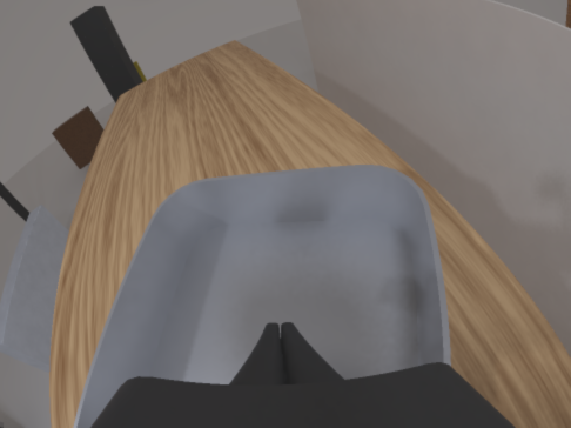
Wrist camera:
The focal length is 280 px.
Cam-frame gripper up/down to face point (232, 113): Up.
fingertips nearer point (276, 109) or the bin at (277, 268): The bin at (277, 268).
end effector tip to point (322, 164) distance: 23 centimetres.
point (232, 113) left or right of hand: Left.
end effector approach distance point (232, 113): 36 centimetres.
